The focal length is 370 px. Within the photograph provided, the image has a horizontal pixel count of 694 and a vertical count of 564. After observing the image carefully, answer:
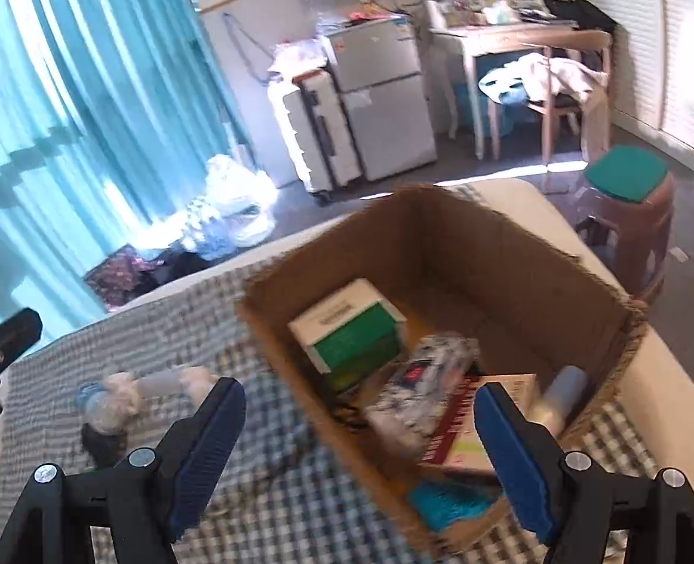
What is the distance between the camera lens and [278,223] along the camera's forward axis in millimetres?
1866

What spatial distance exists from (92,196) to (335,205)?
1.42m

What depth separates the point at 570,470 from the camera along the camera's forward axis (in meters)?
0.07

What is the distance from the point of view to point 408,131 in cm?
172.8

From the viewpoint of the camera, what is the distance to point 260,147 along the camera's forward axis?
2.00m

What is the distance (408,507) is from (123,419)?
41.5 centimetres

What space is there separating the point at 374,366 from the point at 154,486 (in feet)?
1.02

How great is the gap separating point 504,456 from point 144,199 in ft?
8.09

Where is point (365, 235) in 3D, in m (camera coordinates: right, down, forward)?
(0.019, -0.048, 0.376)

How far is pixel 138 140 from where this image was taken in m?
1.83

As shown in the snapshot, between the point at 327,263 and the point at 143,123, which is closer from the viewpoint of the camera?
the point at 327,263

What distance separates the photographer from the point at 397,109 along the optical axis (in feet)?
5.36

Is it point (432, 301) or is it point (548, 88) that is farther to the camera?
point (548, 88)

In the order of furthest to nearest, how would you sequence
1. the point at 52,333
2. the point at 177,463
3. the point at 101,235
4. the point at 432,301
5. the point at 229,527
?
the point at 101,235 > the point at 52,333 > the point at 432,301 > the point at 229,527 > the point at 177,463

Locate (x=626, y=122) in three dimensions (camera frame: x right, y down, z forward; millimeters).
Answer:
(1756, -1022, 1674)

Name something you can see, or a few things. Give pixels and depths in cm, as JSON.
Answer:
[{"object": "cardboard box", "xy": [517, 256], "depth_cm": 31.6}, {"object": "green-and-white carton", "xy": [347, 331], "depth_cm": 35.6}, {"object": "patterned packet", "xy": [421, 388], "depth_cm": 32.0}, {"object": "red-edged book", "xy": [463, 439], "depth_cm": 26.6}, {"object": "teal cushion", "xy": [628, 184], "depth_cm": 69.7}, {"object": "blurred grey tube", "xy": [559, 399], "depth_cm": 28.9}]

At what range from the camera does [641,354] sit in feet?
1.06

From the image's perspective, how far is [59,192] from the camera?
4.740ft
